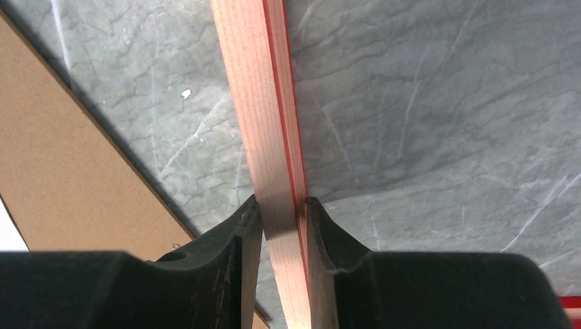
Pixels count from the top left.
how about the spot at (26, 94), is it farther than 5 centimeters from the camera yes
The spot at (249, 214) vs the spot at (515, 200): is the first one nearer the camera? yes
What's the z-distance of the spot at (153, 128) from the camera? Use centimetres. A rough figure will do. Tell me briefly. 14 centimeters, roughly.
I need the actual distance from the spot at (153, 128) to the spot at (296, 160), not the on-screen one. Use centimetres. A rough figure will do. Tell me briefly. 7 centimeters
Distance to the spot at (43, 216) exceeds distance to the spot at (193, 112) by how much? Use centimetres. A rough figure will do. Tell me briefly. Approximately 4 centimeters.
